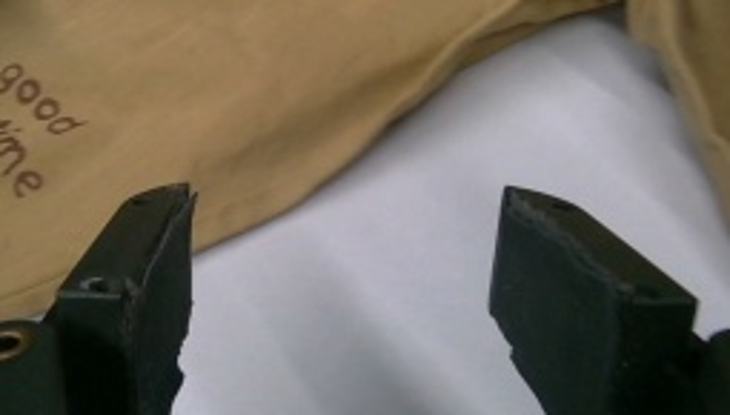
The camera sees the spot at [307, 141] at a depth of 7.0in.
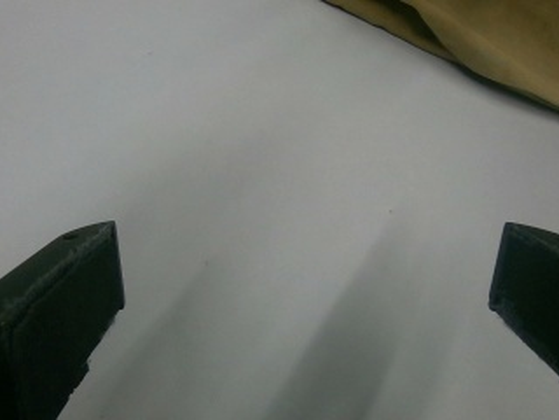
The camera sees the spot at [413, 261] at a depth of 5.5in.
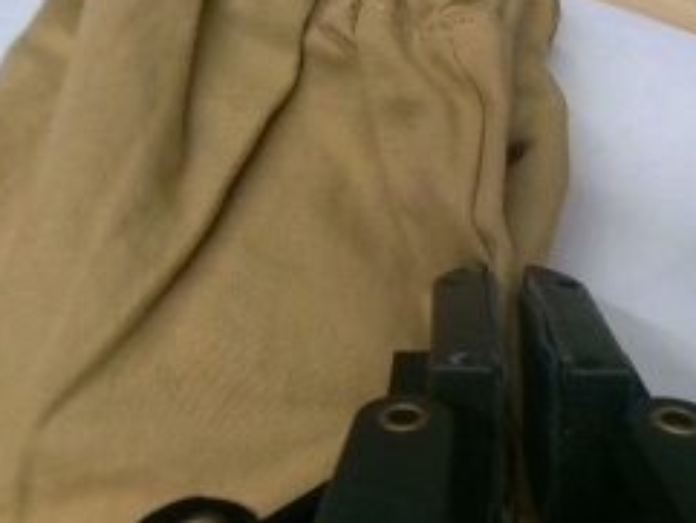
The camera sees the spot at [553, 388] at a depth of 2.8in.
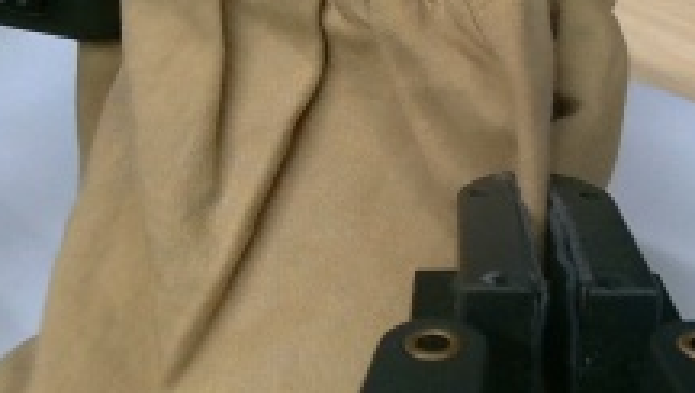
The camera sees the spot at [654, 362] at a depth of 2.5in.
